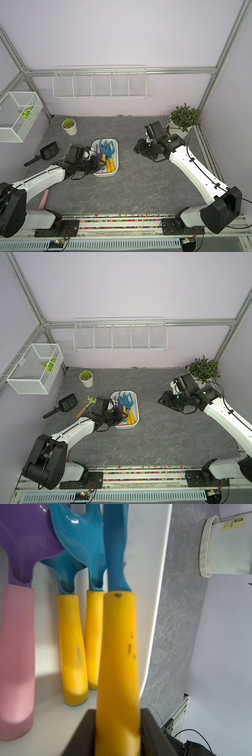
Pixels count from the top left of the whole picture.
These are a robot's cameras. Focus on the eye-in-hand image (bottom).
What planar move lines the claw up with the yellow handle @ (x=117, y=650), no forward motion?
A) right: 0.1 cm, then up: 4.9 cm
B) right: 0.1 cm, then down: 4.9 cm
A)
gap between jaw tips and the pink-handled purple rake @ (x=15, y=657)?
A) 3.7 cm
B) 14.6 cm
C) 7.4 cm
C)
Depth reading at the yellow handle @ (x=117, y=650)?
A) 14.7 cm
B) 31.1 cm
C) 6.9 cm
C)
